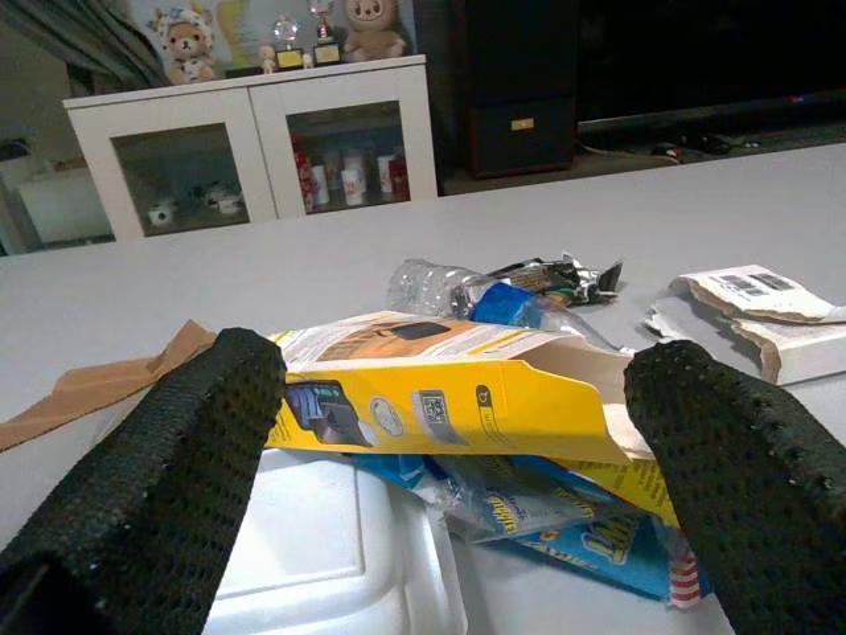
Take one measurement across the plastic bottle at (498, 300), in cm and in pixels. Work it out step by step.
True span ≈ 10.9 cm
Opposite edges: (391, 281), (575, 315)
Apparent span = √((575 - 391)² + (315 - 281)²) = 187 px
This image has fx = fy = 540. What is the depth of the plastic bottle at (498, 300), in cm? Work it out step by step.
Distance from the camera = focal length · true span / apparent span = 540 · 10.9 / 187 = 31.5 cm
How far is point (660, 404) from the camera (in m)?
0.09
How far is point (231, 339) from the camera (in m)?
0.09
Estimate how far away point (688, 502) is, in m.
0.09
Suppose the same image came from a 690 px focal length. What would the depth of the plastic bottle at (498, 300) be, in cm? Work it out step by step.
Distance from the camera = focal length · true span / apparent span = 690 · 10.9 / 187 = 40.2 cm
